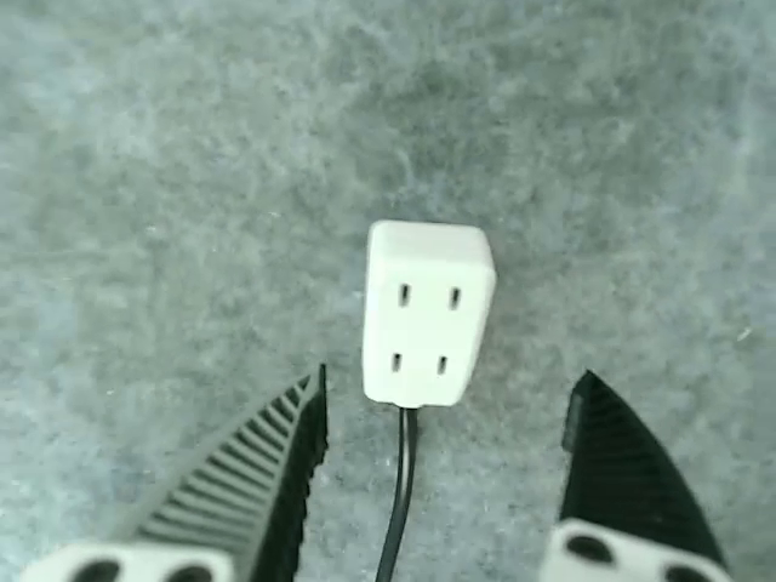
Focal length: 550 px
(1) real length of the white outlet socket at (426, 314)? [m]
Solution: Approximately 0.049 meters
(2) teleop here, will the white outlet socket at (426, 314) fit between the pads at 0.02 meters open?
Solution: No
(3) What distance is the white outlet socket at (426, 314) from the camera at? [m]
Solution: Approximately 0.134 meters
